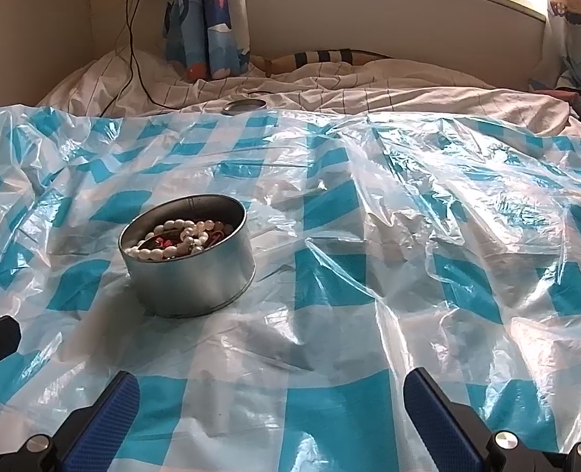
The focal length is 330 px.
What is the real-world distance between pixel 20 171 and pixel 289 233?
0.426 meters

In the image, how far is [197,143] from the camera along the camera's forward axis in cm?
53.0

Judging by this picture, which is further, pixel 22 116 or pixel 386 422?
pixel 22 116

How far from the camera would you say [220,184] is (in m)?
0.377

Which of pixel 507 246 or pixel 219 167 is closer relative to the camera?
pixel 507 246

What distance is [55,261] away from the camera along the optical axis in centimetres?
27.7

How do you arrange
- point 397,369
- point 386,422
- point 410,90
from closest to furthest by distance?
point 386,422 < point 397,369 < point 410,90

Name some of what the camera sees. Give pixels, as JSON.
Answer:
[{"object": "white bedding", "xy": [377, 86]}, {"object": "flat round lid", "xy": [244, 106]}]

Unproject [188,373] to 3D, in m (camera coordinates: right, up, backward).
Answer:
(-0.059, -0.078, -0.171)

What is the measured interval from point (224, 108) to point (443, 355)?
0.713 m

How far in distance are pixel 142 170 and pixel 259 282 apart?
28.9cm

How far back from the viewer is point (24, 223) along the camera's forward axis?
0.284m

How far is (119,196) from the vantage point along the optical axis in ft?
1.117

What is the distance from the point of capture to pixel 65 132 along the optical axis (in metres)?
0.498

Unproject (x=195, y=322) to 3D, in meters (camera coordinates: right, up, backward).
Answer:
(-0.063, -0.056, -0.206)

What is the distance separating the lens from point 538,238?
257 millimetres

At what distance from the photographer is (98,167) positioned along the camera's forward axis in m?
0.423

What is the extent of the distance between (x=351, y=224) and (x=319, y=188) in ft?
0.279
